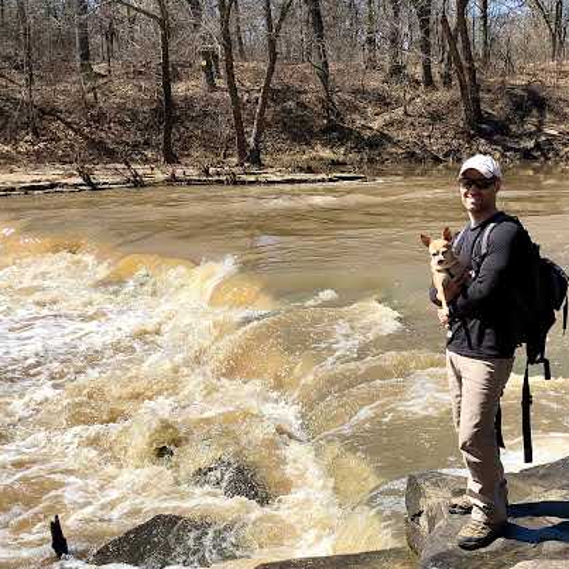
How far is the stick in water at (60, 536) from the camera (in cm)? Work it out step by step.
Edges: (53, 516), (63, 557)
Physical size ≈ 28.9 cm
Size in the image = sqrt((63 - 53)^2 + (557 - 516)^2) = 42 px
Focal length ≈ 810 px
Depth = focal length * physical size / size in the image = 810 * 28.9 / 42 = 557.4 cm
